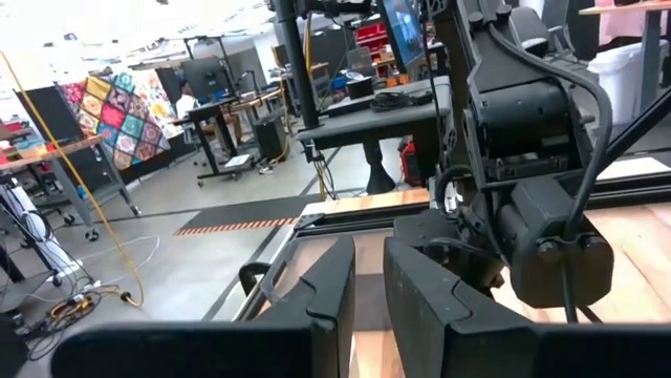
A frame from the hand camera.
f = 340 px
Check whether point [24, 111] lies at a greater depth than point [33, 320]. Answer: yes
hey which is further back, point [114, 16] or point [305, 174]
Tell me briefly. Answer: Point [114, 16].
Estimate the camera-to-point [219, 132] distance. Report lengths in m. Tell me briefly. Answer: The depth is 4.58 meters.
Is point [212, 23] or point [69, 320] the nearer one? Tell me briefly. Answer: Point [69, 320] is closer.
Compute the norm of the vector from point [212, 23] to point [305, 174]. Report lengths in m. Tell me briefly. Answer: It comes to 3.02 meters.
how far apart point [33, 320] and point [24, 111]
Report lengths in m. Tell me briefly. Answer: 2.72 meters
